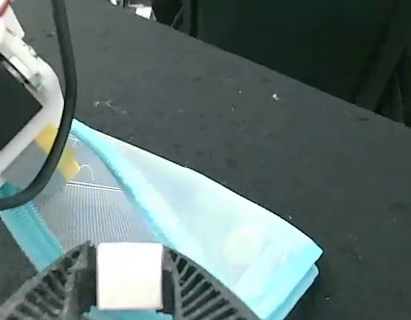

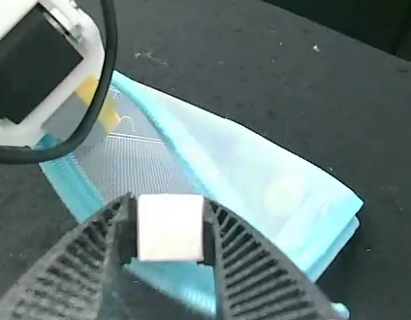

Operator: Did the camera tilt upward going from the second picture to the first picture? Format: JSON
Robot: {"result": "yes"}
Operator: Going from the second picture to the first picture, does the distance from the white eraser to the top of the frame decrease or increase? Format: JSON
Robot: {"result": "increase"}
